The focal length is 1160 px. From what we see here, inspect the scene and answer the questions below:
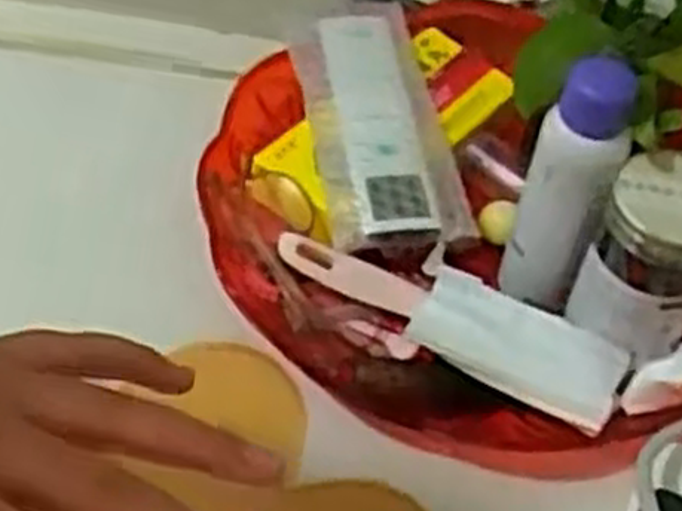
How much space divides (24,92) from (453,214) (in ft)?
1.109

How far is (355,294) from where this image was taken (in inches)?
24.67

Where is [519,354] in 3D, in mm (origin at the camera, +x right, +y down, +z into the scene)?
(94, 52, 615)

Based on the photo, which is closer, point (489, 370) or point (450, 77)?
point (489, 370)

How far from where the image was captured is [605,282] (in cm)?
60.0

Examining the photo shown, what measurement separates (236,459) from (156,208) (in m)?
0.531

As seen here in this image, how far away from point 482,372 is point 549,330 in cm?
4.3

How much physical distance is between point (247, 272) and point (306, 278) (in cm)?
4.1

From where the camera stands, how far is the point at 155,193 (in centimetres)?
83.6

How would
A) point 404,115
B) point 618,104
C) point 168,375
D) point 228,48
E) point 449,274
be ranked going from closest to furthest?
point 168,375, point 618,104, point 449,274, point 404,115, point 228,48

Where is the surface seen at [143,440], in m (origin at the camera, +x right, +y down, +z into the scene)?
(-0.056, 0.052, 0.326)

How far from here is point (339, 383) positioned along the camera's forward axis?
0.605 meters

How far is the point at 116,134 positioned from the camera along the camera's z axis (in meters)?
0.819

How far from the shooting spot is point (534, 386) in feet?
2.010

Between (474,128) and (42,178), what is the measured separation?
341 millimetres

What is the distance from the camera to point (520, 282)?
656mm

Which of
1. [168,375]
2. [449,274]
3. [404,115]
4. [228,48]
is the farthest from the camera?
[228,48]

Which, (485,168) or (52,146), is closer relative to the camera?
(485,168)

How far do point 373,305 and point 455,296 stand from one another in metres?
0.045

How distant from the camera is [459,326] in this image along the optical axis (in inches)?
24.08

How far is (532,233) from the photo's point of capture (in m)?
0.625

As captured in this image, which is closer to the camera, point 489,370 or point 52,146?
point 489,370

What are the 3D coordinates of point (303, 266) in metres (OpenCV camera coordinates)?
(-0.020, 0.006, 0.625)
